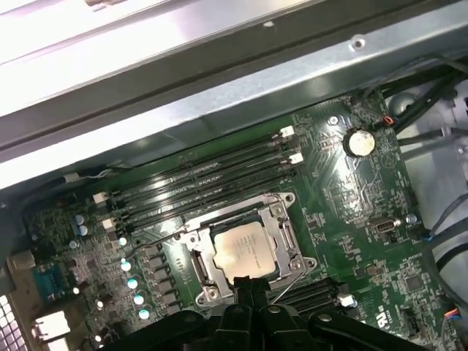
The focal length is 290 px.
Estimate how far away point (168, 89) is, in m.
0.082
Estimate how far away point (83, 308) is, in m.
0.239
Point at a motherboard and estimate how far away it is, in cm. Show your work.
Position in the image: (301, 199)
Edges: (81, 312), (419, 217)
Span in the image = √((419 - 81)² + (312 - 217)²) = 351 px
Real span ≈ 28.9 cm
Depth = focal length · real span / span in the image = 290 · 28.9 / 351 = 23.9 cm
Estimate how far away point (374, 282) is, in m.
0.238
